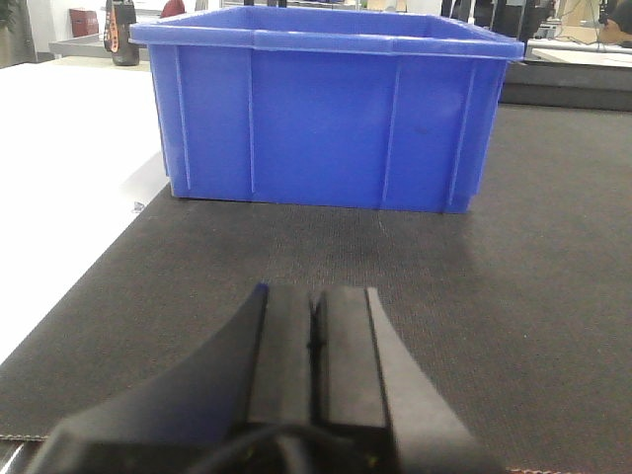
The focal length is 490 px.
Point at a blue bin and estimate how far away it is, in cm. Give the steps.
Pixel: (326, 110)
Opposite edges: (155, 98), (494, 116)
Size in pixels = √((494 − 155)² + (116 − 98)²) = 339 px
True size ≈ 32.6 cm
Distance = focal length × true size / size in pixels = 490 × 32.6 / 339 = 47.1 cm
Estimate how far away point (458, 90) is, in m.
0.451
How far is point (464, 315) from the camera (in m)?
0.351
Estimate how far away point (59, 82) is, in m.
1.216
